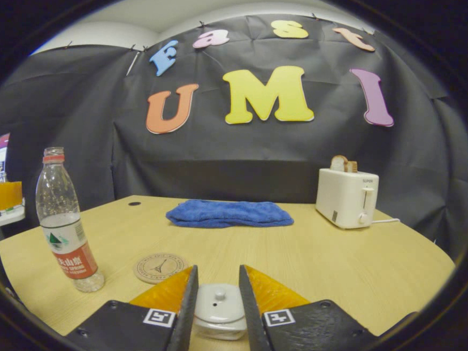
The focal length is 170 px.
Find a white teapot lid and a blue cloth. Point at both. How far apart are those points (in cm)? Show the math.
White teapot lid: pixel (219, 306), depth: about 9.0 cm
Blue cloth: pixel (229, 213), depth: about 48.8 cm
Offset across the image: about 3.2 cm
Depth offset = 48.8 - 9.0 = 39.8 cm
Straight-line distance = sqrt(offset across the image^2 + depth offset^2) = sqrt(3.2^2 + 39.8^2) = 39.9 cm
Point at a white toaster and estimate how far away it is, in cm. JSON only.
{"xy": [347, 197], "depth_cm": 35.2}
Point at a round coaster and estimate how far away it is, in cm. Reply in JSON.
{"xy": [160, 267], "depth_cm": 25.3}
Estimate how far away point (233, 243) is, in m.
0.361
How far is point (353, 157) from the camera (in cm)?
49.4
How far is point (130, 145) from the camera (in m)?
0.846
